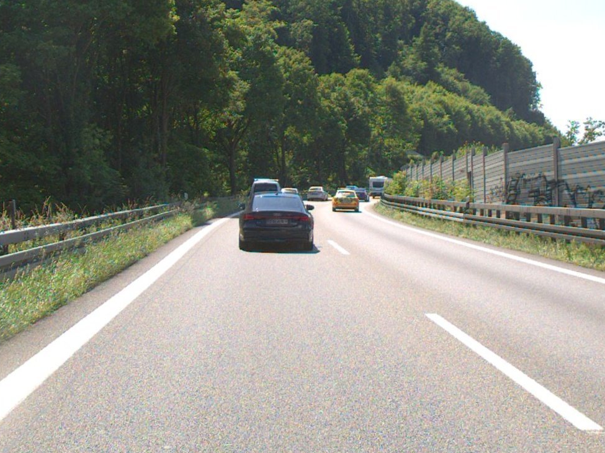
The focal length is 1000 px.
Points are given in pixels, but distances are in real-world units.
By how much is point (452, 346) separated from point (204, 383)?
117 inches

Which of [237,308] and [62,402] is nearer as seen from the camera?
[62,402]

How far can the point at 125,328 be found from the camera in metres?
10.7

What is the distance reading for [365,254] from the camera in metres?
23.7

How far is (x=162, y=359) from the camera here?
8.85 meters

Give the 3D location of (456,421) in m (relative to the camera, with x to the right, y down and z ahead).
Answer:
(1.02, 1.24, 6.75)

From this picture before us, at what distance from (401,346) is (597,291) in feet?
22.2

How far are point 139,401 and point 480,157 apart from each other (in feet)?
126

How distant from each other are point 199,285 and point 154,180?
30.3 meters

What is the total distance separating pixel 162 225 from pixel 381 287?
40.4 ft

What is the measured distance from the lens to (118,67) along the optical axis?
5731 cm

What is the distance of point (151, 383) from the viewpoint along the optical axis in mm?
7776

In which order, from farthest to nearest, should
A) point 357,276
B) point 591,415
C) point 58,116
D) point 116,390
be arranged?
1. point 58,116
2. point 357,276
3. point 116,390
4. point 591,415

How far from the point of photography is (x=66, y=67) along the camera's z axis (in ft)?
146

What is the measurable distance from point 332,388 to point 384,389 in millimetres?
398

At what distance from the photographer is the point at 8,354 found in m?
9.04

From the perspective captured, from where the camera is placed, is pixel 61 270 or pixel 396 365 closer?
pixel 396 365

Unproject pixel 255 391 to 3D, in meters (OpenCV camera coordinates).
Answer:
(-0.35, 1.18, 7.56)

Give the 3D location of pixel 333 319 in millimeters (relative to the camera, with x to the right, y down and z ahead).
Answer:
(364, 1037, 11791)

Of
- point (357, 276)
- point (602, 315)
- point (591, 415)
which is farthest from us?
point (357, 276)

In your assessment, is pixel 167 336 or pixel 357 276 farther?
pixel 357 276

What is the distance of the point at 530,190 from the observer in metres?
37.7

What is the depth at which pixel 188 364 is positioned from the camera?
28.5ft
